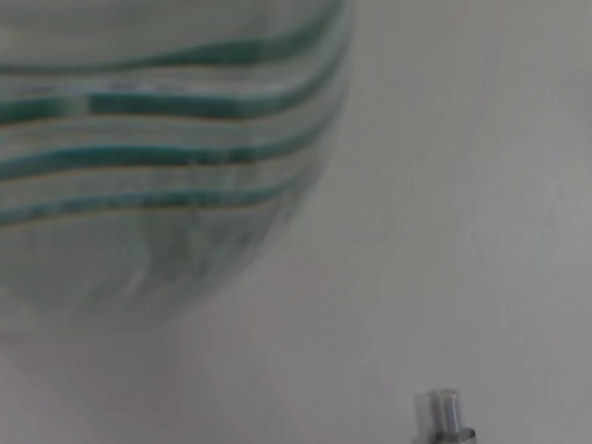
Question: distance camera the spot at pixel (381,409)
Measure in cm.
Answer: 20.3

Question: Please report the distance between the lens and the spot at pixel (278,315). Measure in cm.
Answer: 19.9

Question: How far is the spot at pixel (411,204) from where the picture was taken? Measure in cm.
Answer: 21.4

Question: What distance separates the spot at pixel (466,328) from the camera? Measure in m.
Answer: 0.213

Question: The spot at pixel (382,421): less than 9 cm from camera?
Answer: no

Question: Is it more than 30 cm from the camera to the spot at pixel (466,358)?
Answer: no

